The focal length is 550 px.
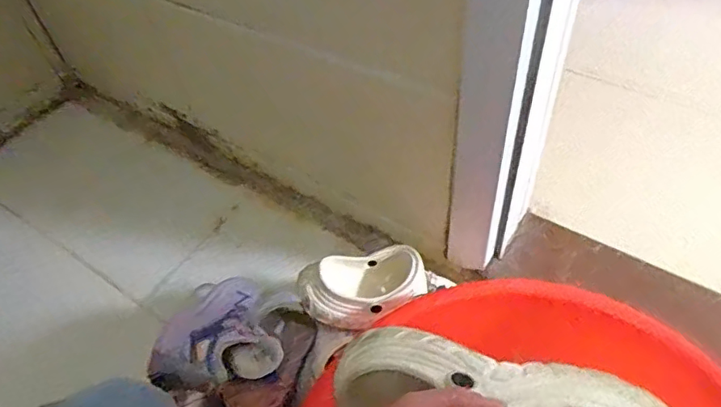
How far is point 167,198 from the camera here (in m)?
1.153

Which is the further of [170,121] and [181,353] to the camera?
[170,121]

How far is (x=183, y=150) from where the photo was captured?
1174mm

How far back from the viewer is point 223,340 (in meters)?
0.643

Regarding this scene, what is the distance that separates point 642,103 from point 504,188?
0.421 metres

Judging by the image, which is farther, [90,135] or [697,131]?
[90,135]

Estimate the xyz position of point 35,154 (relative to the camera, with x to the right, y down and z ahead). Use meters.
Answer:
(-0.699, -0.104, 1.183)

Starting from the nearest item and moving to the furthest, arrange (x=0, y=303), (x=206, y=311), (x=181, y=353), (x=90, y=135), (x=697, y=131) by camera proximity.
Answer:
1. (x=181, y=353)
2. (x=206, y=311)
3. (x=697, y=131)
4. (x=0, y=303)
5. (x=90, y=135)

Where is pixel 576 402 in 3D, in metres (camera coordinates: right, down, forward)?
(0.142, 0.131, 0.364)

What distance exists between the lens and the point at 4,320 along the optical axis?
3.525 ft

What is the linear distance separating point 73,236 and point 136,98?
31.8 cm

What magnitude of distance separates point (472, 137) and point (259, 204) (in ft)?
1.744

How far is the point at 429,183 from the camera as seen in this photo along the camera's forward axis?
108.0 centimetres

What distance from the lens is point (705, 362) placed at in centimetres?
61.4

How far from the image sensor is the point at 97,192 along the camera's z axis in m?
1.180

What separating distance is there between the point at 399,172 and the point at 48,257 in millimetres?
738

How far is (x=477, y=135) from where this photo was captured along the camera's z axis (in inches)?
26.84

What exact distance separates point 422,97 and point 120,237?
0.674 m

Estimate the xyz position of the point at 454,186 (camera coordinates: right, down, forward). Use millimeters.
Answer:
(129, -23, 758)

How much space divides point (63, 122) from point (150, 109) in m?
0.206

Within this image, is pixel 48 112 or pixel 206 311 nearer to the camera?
pixel 206 311

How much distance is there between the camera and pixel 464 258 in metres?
0.865

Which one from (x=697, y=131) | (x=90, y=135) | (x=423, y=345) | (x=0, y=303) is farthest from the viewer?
(x=90, y=135)
